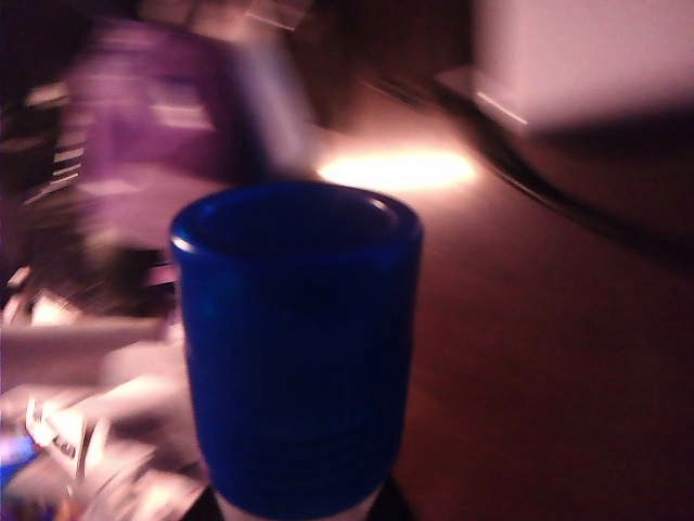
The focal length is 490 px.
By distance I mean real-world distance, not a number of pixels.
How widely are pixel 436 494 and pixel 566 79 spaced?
0.175 meters

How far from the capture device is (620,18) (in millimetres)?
139

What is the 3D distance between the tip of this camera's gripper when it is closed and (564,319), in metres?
0.120

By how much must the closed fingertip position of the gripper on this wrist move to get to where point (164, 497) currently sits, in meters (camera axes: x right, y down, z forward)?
(-0.091, 0.089, 0.166)

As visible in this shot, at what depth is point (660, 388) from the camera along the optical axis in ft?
0.512

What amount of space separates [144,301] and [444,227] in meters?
0.325

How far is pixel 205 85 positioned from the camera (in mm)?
328

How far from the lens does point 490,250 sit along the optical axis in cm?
20.3

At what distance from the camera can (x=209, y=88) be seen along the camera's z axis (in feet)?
1.080

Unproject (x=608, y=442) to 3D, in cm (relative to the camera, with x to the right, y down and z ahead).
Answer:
(8.6, 6.2, 16.7)

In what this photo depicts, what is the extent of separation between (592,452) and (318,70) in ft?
0.773

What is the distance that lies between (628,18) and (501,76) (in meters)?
0.042

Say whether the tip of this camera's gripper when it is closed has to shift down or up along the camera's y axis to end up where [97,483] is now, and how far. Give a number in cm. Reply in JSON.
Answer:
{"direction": "down", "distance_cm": 8.5}

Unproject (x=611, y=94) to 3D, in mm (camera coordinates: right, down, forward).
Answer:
(80, -51, 154)

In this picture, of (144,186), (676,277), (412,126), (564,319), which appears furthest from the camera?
(144,186)

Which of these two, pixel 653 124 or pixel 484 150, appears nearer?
pixel 653 124

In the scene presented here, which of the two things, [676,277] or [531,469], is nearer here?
[676,277]

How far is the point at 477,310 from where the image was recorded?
207mm

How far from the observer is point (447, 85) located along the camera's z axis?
218mm

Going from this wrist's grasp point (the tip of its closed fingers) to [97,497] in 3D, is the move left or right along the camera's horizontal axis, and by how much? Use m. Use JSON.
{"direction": "left", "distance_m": 0.130}

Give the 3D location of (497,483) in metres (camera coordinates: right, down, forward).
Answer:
(0.057, 0.089, 0.197)

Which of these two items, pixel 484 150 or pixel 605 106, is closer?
pixel 605 106

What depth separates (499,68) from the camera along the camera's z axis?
171mm

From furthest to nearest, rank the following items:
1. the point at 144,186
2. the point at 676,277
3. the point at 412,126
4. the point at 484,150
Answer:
the point at 144,186
the point at 412,126
the point at 484,150
the point at 676,277

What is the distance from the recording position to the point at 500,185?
0.201 meters

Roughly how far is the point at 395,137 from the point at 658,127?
4.66 inches

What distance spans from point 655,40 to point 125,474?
304 mm
